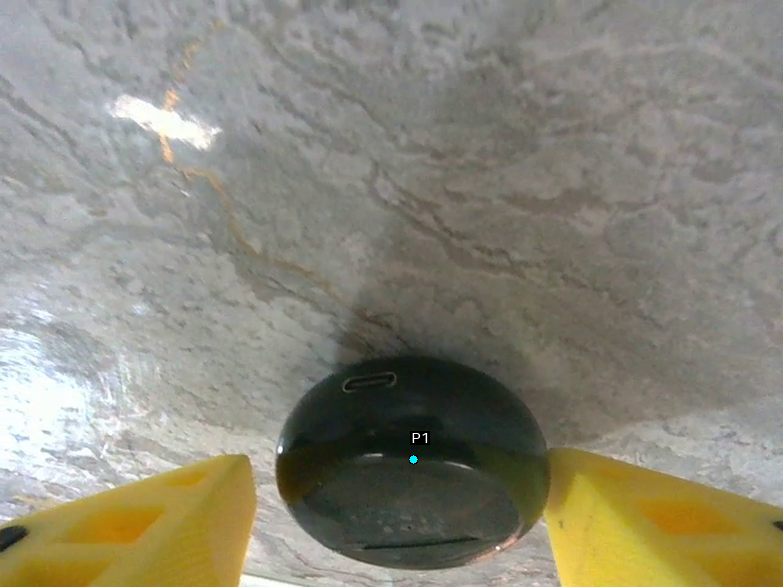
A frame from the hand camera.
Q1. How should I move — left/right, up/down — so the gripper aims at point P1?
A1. Right by 0.2 cm, then up by 1.9 cm.

